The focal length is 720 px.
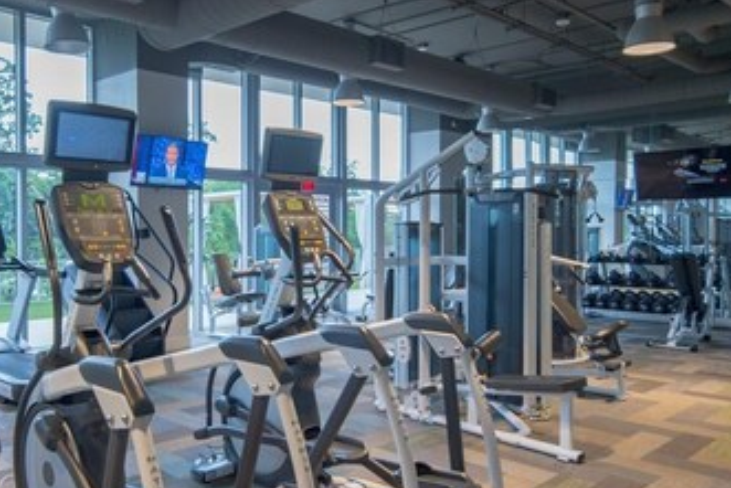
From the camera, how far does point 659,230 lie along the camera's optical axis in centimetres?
1148

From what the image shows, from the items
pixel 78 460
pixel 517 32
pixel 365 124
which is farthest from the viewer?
pixel 365 124

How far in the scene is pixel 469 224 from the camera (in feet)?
17.9

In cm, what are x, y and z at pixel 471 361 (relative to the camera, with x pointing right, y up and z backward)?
(43, -49, -306)

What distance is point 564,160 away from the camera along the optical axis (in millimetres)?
16809

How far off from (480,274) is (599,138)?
10.7 meters

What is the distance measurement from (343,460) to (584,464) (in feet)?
5.56

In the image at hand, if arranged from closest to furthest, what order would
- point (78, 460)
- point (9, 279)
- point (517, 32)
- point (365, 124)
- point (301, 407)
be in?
point (78, 460) → point (301, 407) → point (9, 279) → point (517, 32) → point (365, 124)

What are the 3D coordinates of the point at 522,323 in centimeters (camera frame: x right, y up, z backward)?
(107, -55, -514)

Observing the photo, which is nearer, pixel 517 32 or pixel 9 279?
pixel 9 279

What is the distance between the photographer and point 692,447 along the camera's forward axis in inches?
186

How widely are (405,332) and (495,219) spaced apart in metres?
2.40

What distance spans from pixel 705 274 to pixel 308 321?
24.7 feet

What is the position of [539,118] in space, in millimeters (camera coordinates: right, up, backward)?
(2775, 2041, -12018)

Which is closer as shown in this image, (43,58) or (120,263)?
(120,263)

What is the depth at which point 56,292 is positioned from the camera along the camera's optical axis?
2.60 m

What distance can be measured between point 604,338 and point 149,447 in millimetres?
4587

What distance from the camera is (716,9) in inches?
297

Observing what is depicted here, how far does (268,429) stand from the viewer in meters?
3.46

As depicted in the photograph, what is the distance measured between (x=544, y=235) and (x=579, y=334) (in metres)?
1.12

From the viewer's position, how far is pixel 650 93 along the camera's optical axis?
11.0 metres

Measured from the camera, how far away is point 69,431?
2.65 meters

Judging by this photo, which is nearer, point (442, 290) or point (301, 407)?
point (301, 407)
